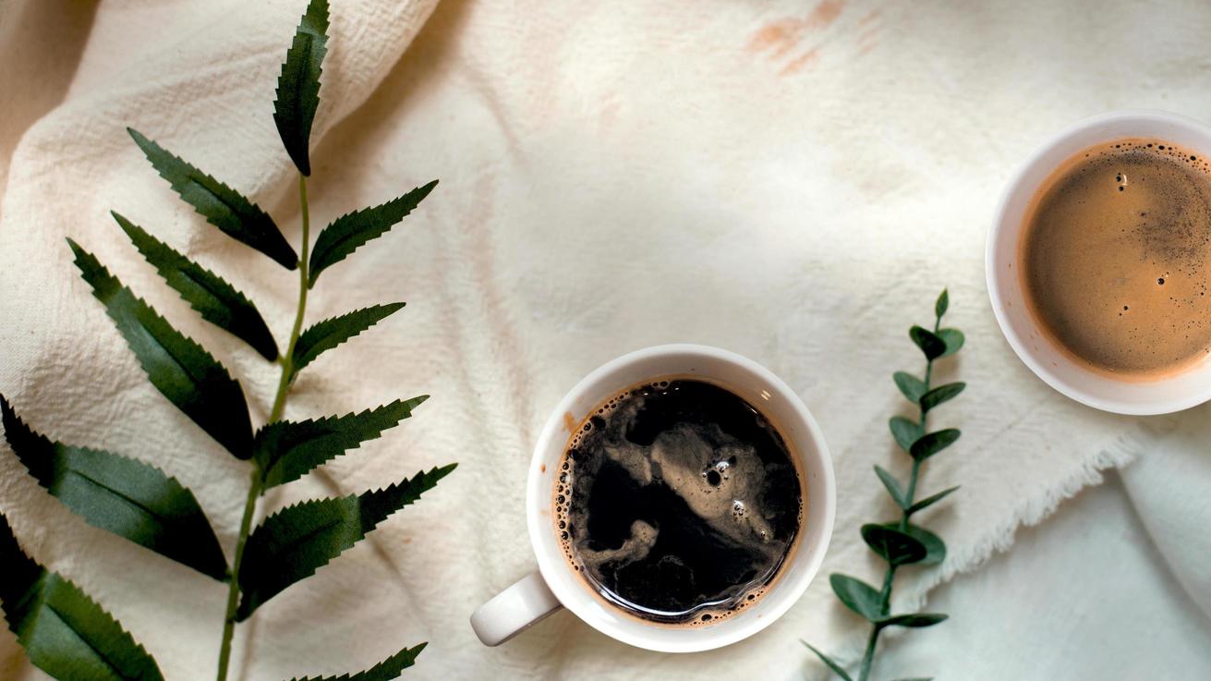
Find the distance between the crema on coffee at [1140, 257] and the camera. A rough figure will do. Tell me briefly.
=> It's roughly 0.45 m from the lens.
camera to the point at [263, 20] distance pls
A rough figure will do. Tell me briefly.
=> About 0.44 m.
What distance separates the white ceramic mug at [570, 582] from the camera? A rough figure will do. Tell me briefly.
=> 0.43 m from the camera.
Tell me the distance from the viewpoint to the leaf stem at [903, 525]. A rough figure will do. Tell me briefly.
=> The camera is 0.44 m from the leaf stem at [903, 525].
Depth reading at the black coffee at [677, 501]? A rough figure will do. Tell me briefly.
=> The camera is 0.45 m from the black coffee at [677, 501].
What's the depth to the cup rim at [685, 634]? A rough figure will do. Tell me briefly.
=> 0.43 m from the camera.
